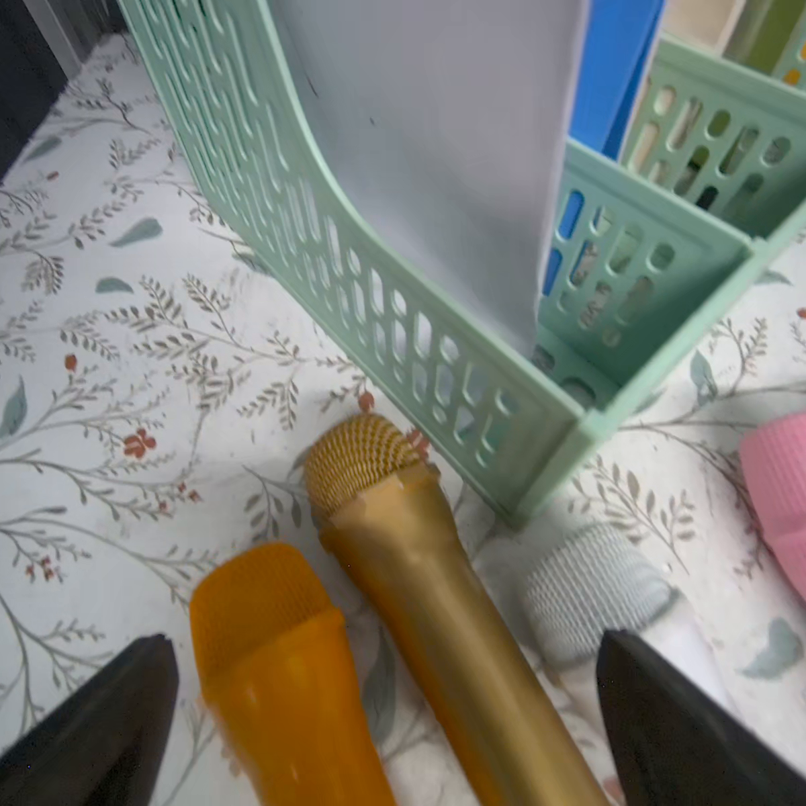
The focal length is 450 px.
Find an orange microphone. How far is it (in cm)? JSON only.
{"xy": [271, 647], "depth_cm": 13.1}
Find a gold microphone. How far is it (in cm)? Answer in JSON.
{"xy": [378, 499], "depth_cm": 15.1}
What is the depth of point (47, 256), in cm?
27.0
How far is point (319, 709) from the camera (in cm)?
13.1
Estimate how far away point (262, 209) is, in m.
0.208
